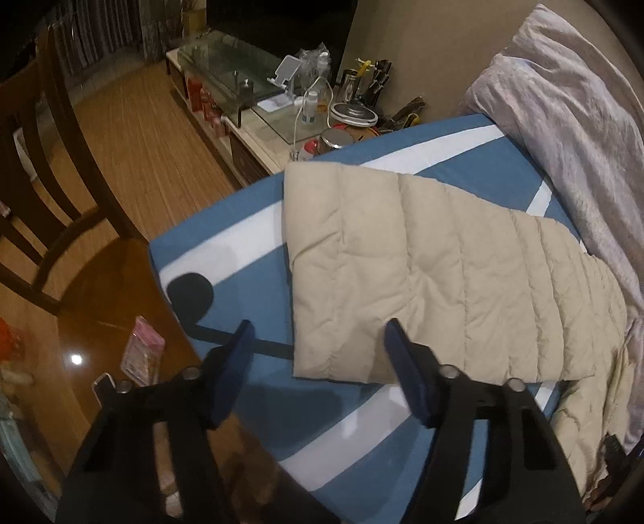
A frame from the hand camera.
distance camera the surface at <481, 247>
6.5in
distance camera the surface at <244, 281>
5.8in
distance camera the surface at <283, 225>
6.6in
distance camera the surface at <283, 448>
4.5in
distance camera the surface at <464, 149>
9.3in
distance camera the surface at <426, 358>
3.3in
